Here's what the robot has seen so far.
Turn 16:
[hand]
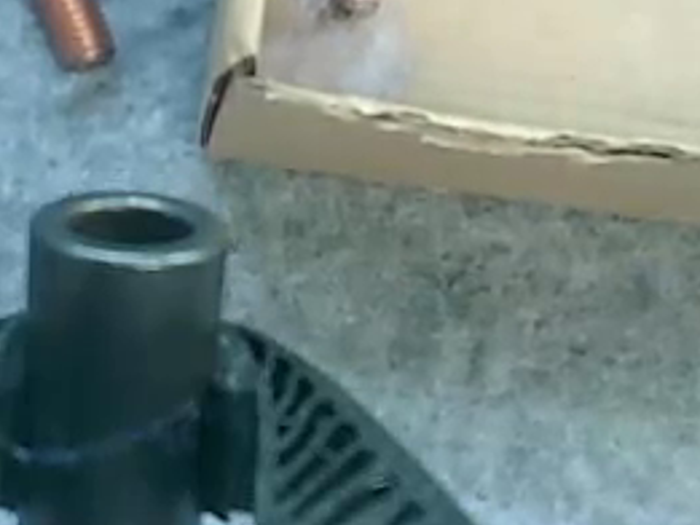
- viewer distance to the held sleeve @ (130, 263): 108 millimeters
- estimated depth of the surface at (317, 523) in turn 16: 98 millimeters
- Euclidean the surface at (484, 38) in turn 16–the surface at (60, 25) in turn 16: 71 millimeters
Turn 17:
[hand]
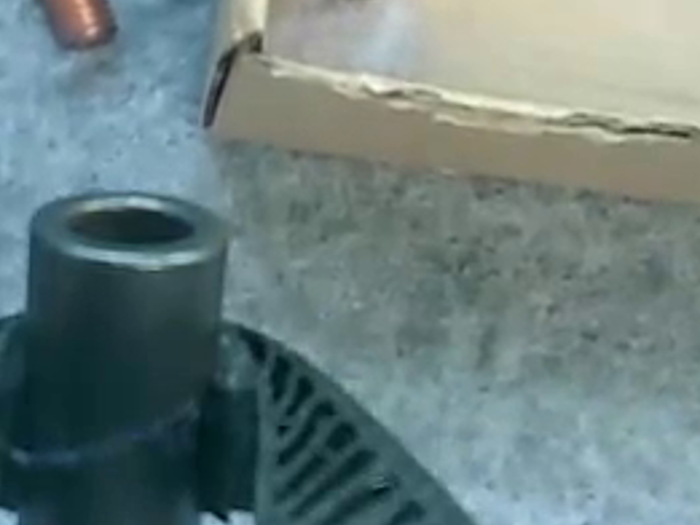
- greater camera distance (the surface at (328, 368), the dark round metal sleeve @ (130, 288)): The surface at (328, 368)
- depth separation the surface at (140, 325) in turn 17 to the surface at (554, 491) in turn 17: 85 millimeters
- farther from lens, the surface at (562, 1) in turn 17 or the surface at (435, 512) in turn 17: The surface at (562, 1) in turn 17
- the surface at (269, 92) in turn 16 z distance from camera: 148 millimeters
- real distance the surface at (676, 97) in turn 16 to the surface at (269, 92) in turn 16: 90 millimeters
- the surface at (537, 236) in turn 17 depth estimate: 200 millimeters
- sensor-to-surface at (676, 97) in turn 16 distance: 211 millimeters
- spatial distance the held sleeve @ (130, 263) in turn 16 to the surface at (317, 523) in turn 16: 28 millimeters
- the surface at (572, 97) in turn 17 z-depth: 202 millimeters
